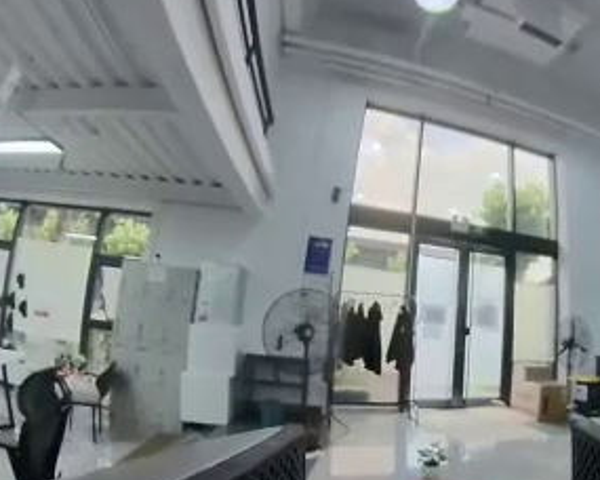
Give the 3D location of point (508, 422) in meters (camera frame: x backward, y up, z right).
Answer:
(-2.833, -2.213, 2.287)

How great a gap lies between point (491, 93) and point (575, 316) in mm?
3660

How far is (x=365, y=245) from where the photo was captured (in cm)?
421.3

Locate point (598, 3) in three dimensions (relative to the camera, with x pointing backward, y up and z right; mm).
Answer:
(-2616, 3644, 3682)

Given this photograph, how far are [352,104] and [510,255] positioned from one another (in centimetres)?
331.1

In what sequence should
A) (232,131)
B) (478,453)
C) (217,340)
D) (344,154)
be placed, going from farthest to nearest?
(344,154)
(217,340)
(232,131)
(478,453)

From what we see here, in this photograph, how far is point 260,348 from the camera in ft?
12.366

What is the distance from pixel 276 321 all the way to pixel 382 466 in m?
2.790

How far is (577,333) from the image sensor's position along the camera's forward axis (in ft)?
10.350

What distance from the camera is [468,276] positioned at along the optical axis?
4.056 m

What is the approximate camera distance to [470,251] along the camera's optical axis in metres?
4.126

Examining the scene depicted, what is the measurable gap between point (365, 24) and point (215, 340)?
494.4cm

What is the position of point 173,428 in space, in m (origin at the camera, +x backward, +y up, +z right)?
(-3.214, -1.871, -1.448)

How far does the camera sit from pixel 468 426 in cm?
285.8

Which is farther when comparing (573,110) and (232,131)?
(573,110)

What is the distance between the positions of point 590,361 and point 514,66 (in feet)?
16.638

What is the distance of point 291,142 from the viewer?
14.383 ft

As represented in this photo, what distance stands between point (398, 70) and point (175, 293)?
399.0cm

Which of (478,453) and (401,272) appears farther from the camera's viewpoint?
(401,272)

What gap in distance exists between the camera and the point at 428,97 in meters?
4.531

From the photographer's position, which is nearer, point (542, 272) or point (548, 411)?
point (548, 411)

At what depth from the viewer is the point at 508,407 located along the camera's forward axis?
11.209ft

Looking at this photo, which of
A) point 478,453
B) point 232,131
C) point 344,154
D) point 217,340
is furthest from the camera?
point 344,154
